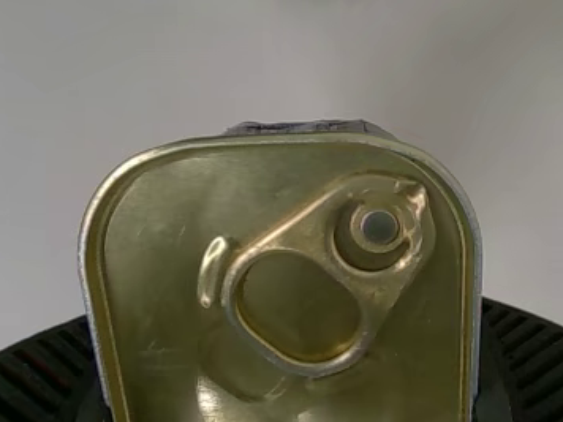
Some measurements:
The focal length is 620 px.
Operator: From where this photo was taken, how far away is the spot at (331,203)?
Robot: 3.3 inches
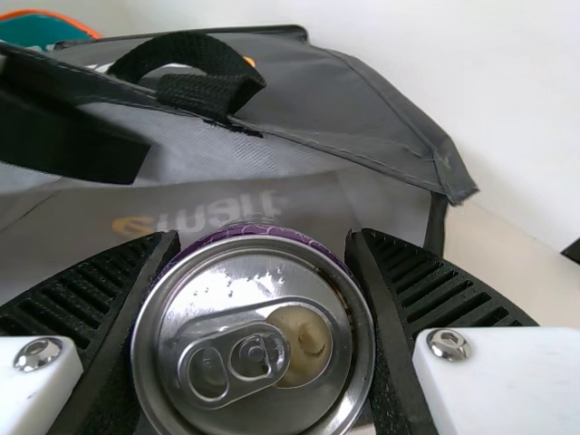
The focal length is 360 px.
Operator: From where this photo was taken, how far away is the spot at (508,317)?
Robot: 2.9 inches
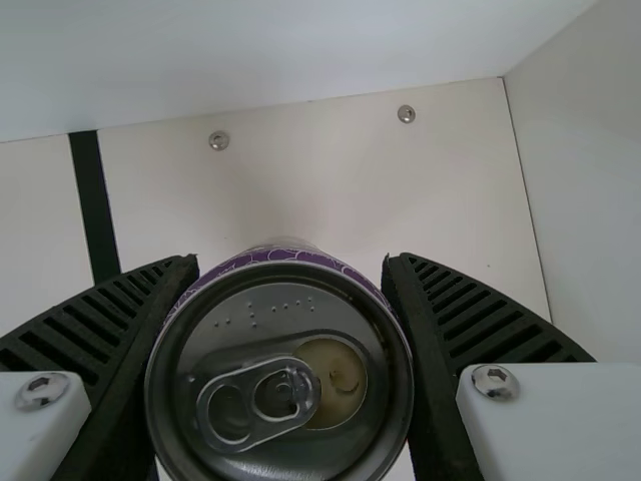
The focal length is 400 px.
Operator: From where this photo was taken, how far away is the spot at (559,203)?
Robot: 10.8 inches
